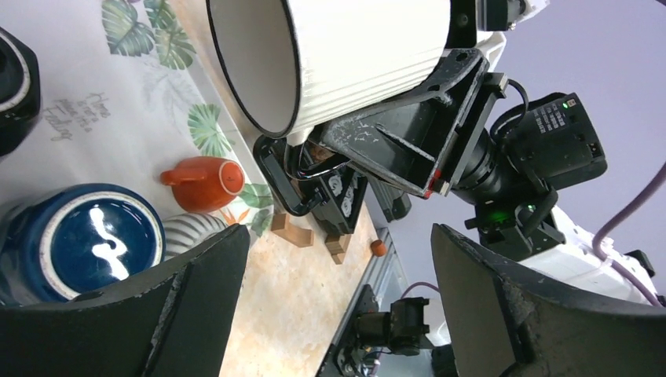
(1) Distance from the end of the fingers to the tray at column 135, row 114, please.
Options: 16 cm | 29 cm
Solution: 29 cm
(2) Should the TCP slide left or right to align with the blue mug?
Options: right | left
Solution: left
